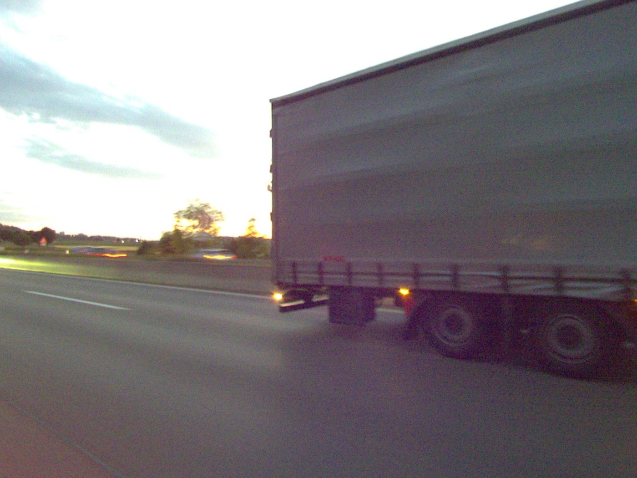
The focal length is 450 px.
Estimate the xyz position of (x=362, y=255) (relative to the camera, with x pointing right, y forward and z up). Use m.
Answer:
(0.64, 6.63, -0.23)

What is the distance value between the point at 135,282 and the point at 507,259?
1554 centimetres

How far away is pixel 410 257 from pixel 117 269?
16480 millimetres

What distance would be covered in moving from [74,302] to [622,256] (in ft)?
38.6

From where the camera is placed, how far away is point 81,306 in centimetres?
1092

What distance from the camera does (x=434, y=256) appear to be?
5954 millimetres

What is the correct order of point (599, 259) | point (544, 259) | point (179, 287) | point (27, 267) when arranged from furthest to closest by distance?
point (27, 267)
point (179, 287)
point (544, 259)
point (599, 259)

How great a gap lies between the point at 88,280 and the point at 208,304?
10.8 meters

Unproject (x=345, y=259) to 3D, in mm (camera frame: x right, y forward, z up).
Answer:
(391, 6807, -290)

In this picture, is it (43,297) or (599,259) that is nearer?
(599,259)

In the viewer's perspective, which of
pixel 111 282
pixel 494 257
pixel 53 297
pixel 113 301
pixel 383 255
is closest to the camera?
pixel 494 257

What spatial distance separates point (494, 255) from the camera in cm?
547

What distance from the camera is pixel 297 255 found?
7.44 metres

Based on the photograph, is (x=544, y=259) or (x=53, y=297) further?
(x=53, y=297)

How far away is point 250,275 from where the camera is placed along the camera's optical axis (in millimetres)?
8209

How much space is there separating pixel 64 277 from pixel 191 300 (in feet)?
40.5

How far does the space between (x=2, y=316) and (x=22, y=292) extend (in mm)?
5751

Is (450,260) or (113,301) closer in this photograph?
(450,260)

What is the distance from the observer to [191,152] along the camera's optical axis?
905 centimetres

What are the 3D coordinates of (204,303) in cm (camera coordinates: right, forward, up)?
(-287, 1136, -157)

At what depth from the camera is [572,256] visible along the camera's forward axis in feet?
16.3

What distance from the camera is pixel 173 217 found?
5786cm

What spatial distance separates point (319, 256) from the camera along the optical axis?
7119mm
